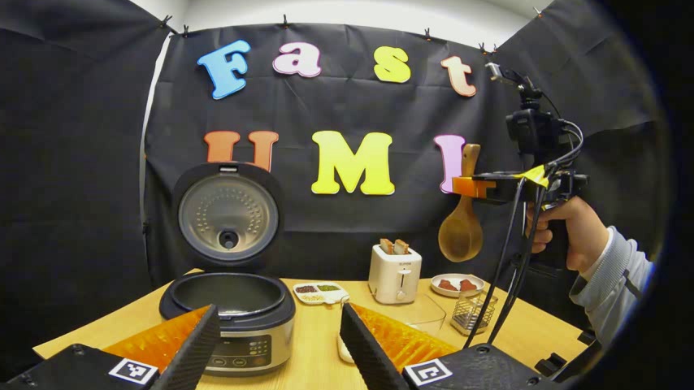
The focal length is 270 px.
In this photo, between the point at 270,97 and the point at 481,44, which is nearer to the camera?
the point at 270,97

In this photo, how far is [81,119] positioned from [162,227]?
2.110 ft

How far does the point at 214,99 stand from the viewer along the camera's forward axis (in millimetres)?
1011

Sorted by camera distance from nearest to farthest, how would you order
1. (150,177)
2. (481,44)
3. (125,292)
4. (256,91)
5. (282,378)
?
(282,378)
(125,292)
(150,177)
(256,91)
(481,44)

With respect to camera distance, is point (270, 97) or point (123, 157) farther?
point (270, 97)

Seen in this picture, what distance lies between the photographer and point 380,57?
3.950ft

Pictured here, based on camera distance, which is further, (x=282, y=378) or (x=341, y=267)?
(x=341, y=267)

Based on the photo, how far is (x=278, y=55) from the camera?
3.578 feet

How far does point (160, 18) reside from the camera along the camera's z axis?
2.755 ft

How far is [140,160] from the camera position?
0.864 metres

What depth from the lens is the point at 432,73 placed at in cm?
124.2

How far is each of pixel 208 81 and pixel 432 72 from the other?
3.852 feet

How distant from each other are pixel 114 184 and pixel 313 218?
84.8 centimetres

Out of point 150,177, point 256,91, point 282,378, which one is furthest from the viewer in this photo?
point 256,91

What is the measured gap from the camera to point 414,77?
123.0 centimetres

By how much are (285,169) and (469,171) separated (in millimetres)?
781

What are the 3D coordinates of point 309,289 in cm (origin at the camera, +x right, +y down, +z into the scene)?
(-10.5, 32.9, 74.1)

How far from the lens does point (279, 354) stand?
313mm

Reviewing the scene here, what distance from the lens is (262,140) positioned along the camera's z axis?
105.4cm

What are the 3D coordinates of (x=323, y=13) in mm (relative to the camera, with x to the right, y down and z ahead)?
(-58, -1212, 1177)

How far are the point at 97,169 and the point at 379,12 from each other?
1803mm

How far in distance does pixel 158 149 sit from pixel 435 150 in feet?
4.238

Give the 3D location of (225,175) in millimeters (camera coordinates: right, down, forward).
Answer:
(-222, -43, 439)
